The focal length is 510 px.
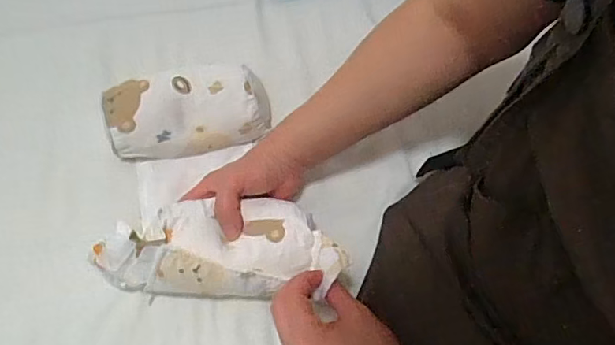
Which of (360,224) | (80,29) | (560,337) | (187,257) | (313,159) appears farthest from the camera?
(80,29)

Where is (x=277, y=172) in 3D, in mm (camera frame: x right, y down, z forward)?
(-26, 0, 451)

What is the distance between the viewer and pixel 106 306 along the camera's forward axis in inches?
18.02

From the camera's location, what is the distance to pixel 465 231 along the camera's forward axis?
1.300 ft

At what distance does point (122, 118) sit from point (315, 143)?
18.5 centimetres

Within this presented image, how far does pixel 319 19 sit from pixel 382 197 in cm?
23.6

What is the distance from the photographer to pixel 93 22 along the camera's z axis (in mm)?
567

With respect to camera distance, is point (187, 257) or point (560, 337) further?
point (187, 257)

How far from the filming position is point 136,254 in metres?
0.41

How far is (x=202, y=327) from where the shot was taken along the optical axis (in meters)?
0.46

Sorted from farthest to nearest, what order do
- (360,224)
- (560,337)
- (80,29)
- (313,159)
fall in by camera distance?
(80,29) → (360,224) → (313,159) → (560,337)

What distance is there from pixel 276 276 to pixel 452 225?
152mm

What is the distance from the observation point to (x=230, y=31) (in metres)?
0.59

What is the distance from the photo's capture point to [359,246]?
50.6 centimetres

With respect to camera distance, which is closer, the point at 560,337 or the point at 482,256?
the point at 560,337

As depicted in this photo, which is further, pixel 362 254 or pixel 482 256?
pixel 362 254

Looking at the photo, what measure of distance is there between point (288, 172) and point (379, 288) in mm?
129

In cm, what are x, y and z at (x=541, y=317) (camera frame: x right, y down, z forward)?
(15.1, 9.4, 32.8)

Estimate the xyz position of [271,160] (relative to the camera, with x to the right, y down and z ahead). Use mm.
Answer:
(-32, -11, 447)

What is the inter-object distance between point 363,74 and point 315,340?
0.21 metres

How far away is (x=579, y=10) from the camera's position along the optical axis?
20.7 centimetres

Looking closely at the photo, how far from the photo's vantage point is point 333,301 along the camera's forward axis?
387mm

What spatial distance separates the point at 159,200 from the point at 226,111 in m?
0.11
